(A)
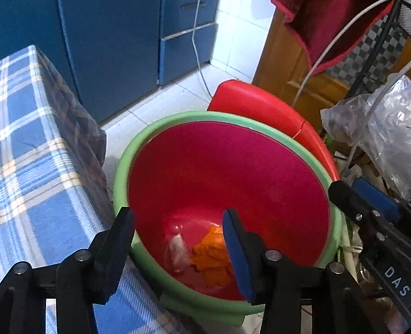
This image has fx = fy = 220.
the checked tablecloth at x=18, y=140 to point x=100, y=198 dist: 9.5cm
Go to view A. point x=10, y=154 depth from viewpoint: 13.2cm
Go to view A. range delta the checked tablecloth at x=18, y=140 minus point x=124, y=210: 3.4cm
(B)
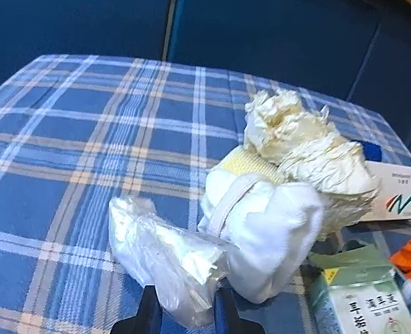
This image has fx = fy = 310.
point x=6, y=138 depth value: 23.1cm
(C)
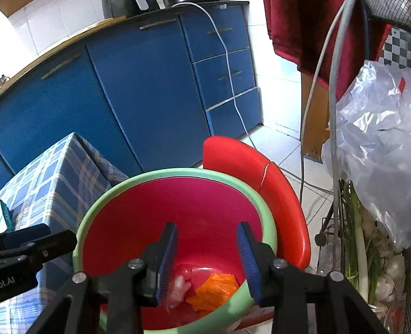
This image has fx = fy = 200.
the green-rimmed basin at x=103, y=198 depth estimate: 26.0cm
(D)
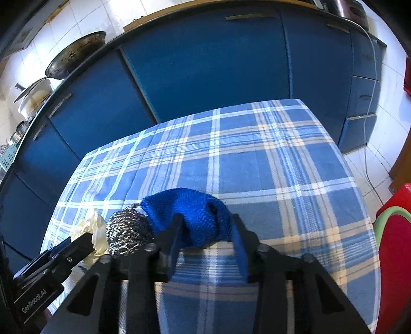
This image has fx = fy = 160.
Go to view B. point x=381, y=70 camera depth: 68.8cm
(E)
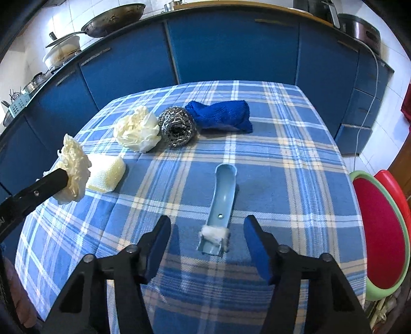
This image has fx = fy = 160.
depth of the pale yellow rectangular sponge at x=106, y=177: 15.5cm
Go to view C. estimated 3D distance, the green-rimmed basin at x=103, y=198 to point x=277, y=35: 60.4cm
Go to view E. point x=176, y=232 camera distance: 13.0cm
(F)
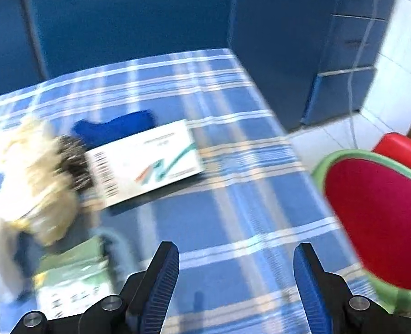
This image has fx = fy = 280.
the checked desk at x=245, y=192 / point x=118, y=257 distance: 12.1cm
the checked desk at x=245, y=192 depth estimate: 24.6cm
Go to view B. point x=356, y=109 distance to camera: 44.7cm
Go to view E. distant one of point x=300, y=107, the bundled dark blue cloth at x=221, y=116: point x=300, y=107
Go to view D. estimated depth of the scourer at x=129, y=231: 10.9cm
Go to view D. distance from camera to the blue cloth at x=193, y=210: 11.5cm
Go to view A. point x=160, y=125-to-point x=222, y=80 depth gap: 88.1cm
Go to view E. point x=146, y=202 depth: 15.3cm
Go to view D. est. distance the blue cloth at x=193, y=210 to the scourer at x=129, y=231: 5.5cm
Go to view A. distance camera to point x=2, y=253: 9.5cm
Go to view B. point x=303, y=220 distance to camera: 13.0cm
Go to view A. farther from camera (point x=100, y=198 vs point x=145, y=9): point x=145, y=9
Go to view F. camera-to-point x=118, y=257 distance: 19.2cm
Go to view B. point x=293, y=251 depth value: 13.3cm
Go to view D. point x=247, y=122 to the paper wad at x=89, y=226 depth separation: 9.5cm
